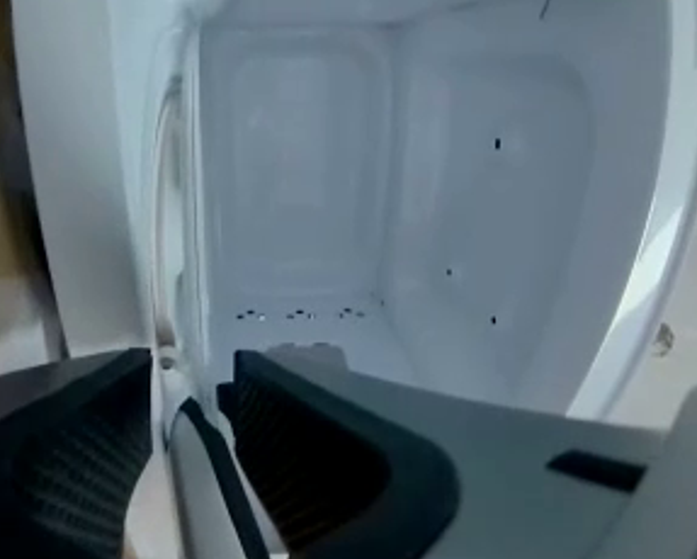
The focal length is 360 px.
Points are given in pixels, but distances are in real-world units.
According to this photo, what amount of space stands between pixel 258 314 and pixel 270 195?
12.3cm

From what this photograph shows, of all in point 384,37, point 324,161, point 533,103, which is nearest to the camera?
point 533,103

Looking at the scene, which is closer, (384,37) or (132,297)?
(132,297)

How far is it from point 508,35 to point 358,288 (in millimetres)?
284

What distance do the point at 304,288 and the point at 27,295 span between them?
1.041 ft

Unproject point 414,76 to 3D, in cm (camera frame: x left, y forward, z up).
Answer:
(-6.6, 29.5, 16.5)

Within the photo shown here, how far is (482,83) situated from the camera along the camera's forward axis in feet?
0.74

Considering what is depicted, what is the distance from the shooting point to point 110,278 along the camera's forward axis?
8.7cm

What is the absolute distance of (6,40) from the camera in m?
0.06

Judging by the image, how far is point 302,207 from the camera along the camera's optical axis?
368 millimetres

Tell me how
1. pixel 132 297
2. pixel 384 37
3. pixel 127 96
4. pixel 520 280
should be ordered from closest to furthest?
pixel 127 96
pixel 132 297
pixel 520 280
pixel 384 37

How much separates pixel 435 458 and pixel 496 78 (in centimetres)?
22.1

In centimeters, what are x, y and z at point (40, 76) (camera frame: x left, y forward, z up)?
(6.9, 5.5, 4.6)

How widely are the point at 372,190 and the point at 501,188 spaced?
15.6cm

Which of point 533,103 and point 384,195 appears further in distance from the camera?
point 384,195

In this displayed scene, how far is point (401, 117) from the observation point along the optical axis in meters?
0.33

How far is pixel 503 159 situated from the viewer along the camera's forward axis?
0.769 ft

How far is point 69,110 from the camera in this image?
0.204ft

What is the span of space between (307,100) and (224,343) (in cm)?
24.5

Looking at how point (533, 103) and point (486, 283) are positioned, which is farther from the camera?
point (486, 283)

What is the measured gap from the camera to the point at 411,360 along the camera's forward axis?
13.88 inches

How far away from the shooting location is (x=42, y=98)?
5.8cm

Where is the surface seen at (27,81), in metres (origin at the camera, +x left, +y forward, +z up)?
(0.073, 0.055, 0.045)
